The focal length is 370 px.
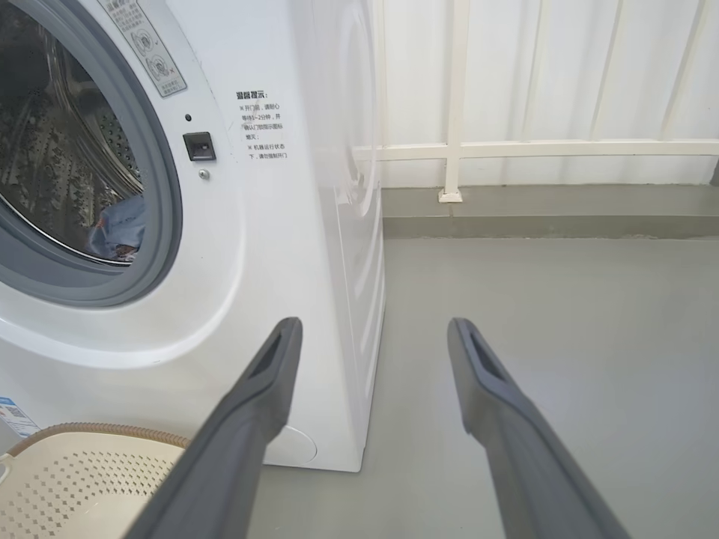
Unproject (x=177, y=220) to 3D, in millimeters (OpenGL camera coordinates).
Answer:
(-160, 43, -325)

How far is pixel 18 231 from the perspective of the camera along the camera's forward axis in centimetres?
43.2

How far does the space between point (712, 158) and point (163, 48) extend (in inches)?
55.58

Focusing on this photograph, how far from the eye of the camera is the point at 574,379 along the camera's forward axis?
1.973 feet

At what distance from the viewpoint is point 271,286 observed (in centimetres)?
32.3

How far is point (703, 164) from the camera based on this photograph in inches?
40.73

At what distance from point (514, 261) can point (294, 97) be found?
80.8 centimetres

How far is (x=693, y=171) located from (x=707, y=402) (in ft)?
2.785

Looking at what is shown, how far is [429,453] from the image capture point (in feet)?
1.700

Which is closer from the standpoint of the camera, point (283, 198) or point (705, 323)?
point (283, 198)

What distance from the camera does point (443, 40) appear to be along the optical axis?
886mm

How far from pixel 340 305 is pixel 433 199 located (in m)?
0.822

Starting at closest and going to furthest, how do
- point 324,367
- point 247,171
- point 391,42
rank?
point 247,171
point 324,367
point 391,42

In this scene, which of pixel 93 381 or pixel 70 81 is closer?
pixel 93 381

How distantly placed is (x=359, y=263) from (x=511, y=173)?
85.8cm

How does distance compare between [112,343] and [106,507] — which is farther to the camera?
[106,507]

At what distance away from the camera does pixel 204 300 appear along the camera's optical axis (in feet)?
1.198

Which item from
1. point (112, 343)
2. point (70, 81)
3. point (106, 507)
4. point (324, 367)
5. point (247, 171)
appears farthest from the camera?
point (70, 81)

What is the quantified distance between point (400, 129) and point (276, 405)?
1033 millimetres

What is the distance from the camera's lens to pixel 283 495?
19.10 inches

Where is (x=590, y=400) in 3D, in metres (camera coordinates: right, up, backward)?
(0.361, -0.205, -0.564)

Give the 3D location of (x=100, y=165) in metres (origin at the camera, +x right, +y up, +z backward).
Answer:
(-0.446, 0.180, -0.627)

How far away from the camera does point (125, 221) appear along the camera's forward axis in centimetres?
52.5
